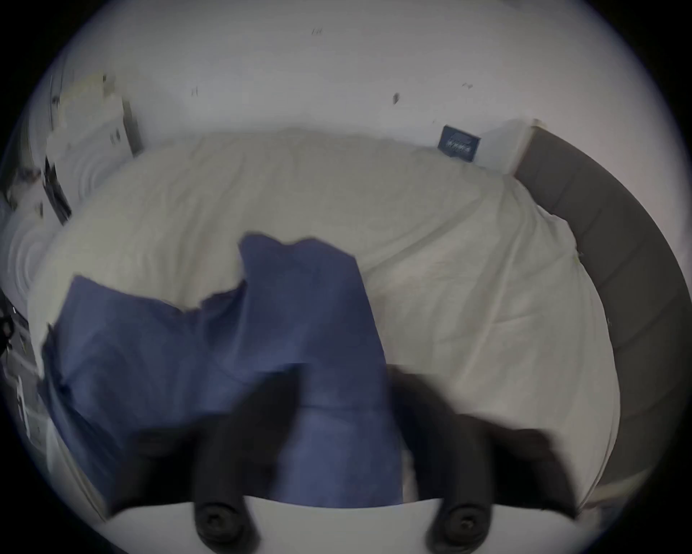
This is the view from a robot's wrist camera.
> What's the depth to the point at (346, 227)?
282 millimetres
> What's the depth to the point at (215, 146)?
526 millimetres
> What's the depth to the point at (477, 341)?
190 millimetres
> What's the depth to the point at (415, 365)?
171 millimetres
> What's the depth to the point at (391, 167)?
448 millimetres
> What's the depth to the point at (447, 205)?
351 millimetres
